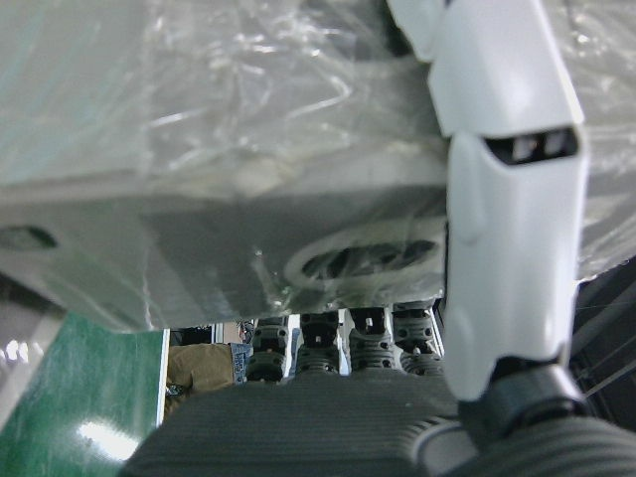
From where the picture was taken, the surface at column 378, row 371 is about 19.1 centimetres away.
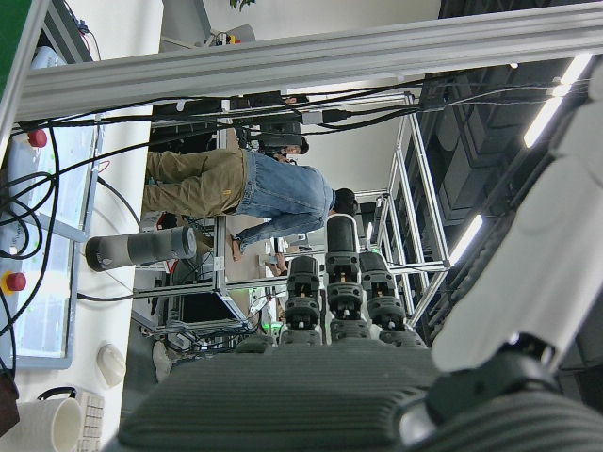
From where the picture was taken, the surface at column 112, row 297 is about 105.0 centimetres away.
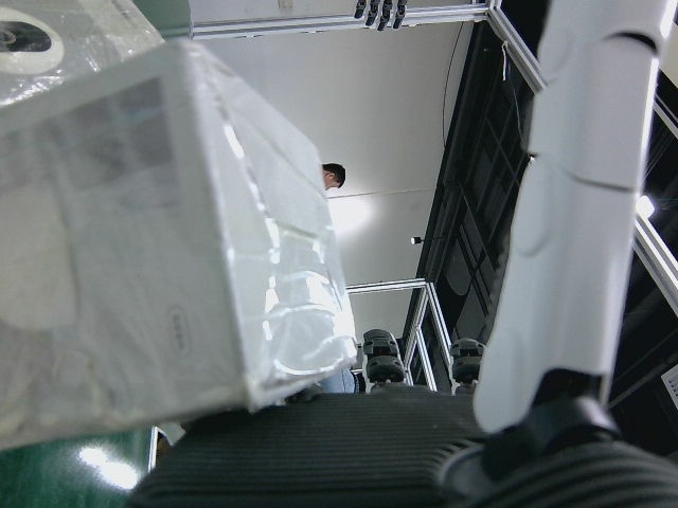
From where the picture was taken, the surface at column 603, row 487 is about 9.9 centimetres away.
